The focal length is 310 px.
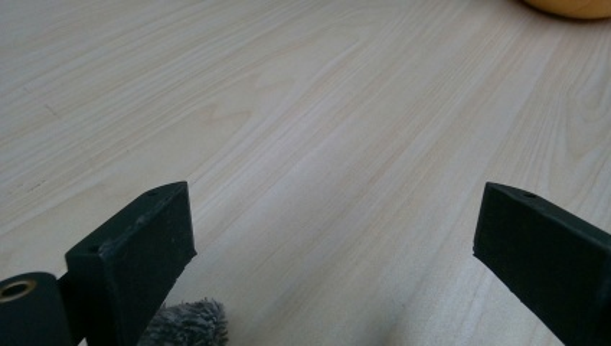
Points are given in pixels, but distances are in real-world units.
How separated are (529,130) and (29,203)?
279 mm

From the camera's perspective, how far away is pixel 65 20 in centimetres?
25.0

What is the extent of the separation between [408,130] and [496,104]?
68 mm

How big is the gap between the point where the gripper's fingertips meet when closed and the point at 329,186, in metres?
0.05

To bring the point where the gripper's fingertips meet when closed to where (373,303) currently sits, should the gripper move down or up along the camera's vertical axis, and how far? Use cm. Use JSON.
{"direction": "down", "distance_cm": 4.6}

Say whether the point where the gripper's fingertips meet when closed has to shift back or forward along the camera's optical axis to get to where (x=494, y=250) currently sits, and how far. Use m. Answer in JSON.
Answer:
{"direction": "back", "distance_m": 0.027}

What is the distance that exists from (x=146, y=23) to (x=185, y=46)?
0.164ft

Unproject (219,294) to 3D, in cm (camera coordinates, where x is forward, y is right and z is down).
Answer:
(13.0, -3.6, 5.1)

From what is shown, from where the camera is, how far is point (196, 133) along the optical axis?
0.18 m

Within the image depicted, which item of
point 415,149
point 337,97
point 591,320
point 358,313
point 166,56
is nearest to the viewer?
point 591,320

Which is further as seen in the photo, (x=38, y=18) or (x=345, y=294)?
(x=38, y=18)

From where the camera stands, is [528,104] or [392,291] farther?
[528,104]

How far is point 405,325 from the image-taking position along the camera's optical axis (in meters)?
0.12

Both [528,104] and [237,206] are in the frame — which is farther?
[528,104]

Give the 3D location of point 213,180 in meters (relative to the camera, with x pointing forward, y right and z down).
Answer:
(0.164, -0.048, 0.004)

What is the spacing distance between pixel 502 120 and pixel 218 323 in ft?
0.64

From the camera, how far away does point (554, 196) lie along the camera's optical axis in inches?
6.38

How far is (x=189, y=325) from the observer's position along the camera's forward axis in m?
0.09

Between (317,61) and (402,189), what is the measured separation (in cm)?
11.7

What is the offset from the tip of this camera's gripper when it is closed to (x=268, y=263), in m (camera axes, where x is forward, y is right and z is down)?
(0.025, -0.026, 0.032)

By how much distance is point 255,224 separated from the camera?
14.9 cm

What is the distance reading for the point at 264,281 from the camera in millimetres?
134

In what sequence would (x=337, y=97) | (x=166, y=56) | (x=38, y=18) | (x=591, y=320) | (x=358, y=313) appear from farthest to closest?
(x=38, y=18) → (x=166, y=56) → (x=337, y=97) → (x=358, y=313) → (x=591, y=320)

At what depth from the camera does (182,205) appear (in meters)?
0.09

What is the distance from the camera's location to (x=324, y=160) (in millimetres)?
173

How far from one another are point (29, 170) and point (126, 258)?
0.492ft

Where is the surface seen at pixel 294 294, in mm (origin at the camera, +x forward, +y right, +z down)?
(131, -5, 51)
